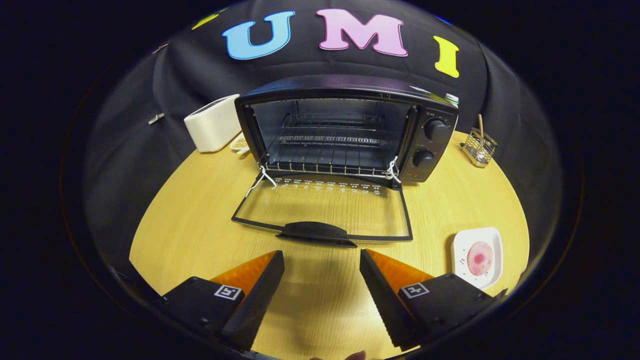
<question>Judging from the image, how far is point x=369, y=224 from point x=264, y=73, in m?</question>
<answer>Best guess: 0.746 m.</answer>
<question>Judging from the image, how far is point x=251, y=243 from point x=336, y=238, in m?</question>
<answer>Best guess: 0.146 m.</answer>
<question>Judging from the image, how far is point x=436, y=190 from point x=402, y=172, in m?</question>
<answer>Best guess: 0.103 m.</answer>
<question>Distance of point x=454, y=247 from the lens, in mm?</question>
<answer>Its depth is about 185 mm.</answer>
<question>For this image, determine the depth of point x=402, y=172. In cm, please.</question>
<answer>Looks like 27.5 cm.</answer>
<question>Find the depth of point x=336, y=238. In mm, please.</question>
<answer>It's 207 mm away.</answer>
